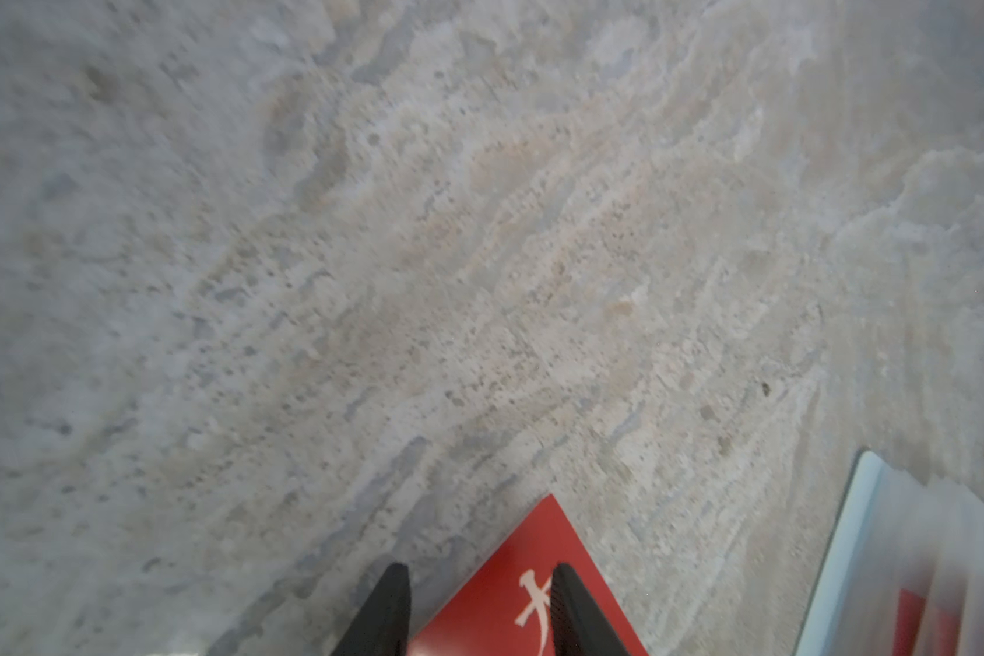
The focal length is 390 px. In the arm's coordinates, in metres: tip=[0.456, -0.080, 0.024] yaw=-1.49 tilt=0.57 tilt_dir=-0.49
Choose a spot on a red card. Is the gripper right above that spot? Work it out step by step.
Red card: pixel (484, 652)
Spot straight below the gripper: (471, 560)
Error right in the image ≈ 0.003 m
Error up in the image ≈ -0.022 m
Image right, in the arm's axes = (cos(yaw), sin(yaw)) = (cos(-1.49), sin(-1.49)) = (0.081, -0.997)
Image up, in the arm's axes = (-sin(yaw), cos(yaw)) = (0.997, 0.081)
Move = error right · image right + error up · image up = 0.003 · (0.081, -0.997) + (-0.022) · (0.997, 0.081) = (-0.022, -0.005) m
New position = tip + move = (0.456, -0.080) + (-0.022, -0.005) = (0.434, -0.085) m
Length of the move = √((-0.022)² + (-0.005)²) = 0.023 m
Lined up (within 0.02 m)? 0.023 ≥ 0.02, so no
